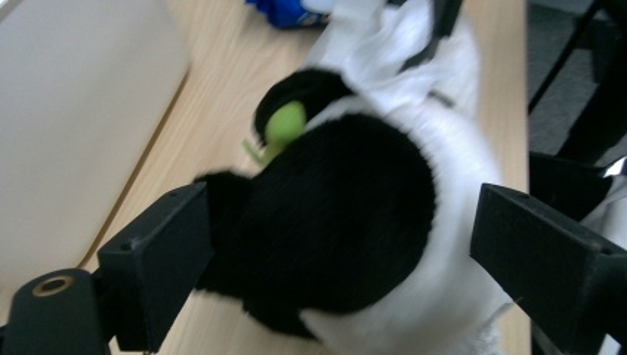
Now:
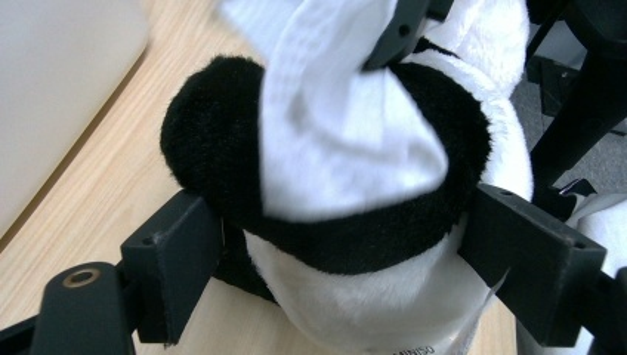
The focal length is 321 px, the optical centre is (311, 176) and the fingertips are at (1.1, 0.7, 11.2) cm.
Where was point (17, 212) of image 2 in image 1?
[103, 220]
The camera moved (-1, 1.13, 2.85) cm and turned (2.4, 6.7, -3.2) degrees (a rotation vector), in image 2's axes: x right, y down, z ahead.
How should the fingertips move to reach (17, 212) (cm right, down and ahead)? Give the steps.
Same point in image 1: (103, 220)
Lens distortion: small
With the camera's turn undone = (103, 220) rotated by (-2.4, -6.7, 3.2) degrees = (41, 224)
Disparity in x = 41 - 17 = 24 px
Pixels from centre = 41 - 311 = -270 px
Depth = (focal length * move right - pixels from centre * move ahead) / disparity = (321 * (-1) - (-270) * 2.85) / 24 = (-321 - (-769.5)) / 24 = 448.5 / 24 = 18.7 cm
Right of the camera ≈ -17.4 cm
Down from the camera ≈ 2.1 cm
From the fingertips = (right, down, depth) - fingertips = (-17.4, 2.1, 18.7) - (1.1, 0.7, 11.2) = (-18.5, 1.4, 7.5) cm
Is that point where the fingertips would close? no
